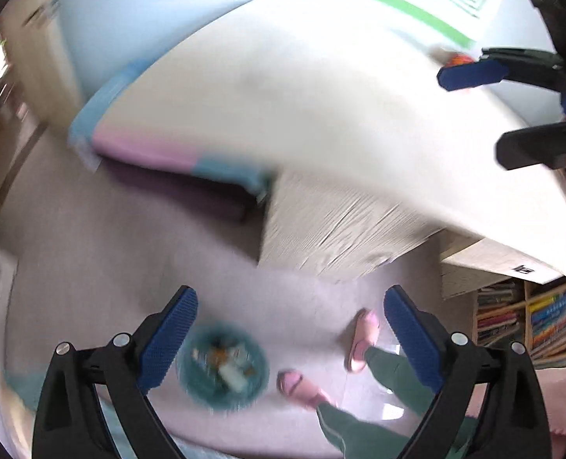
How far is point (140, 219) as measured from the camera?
2.954 feet

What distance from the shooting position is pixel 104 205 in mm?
893

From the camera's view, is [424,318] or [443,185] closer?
[424,318]

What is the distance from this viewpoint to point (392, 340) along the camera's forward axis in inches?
33.43

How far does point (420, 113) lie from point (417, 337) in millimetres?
373

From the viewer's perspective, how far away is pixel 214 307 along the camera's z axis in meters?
0.822

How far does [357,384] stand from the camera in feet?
2.517

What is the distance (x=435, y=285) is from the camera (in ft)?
3.289

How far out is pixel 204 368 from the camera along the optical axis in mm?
636

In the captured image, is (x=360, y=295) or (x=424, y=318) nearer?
(x=424, y=318)

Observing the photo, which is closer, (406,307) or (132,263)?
(406,307)

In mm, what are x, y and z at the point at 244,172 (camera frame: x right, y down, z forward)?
(-101, -150, 615)

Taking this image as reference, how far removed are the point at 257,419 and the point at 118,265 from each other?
2.655 feet

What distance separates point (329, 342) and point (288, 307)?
0.213 metres

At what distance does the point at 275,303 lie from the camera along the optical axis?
867mm

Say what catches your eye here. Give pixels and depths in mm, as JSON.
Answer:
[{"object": "floor", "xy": [114, 256], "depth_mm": 814}]

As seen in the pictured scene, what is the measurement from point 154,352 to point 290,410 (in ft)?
2.983

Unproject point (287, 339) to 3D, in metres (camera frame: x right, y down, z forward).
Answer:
(0.014, 0.403, 0.816)
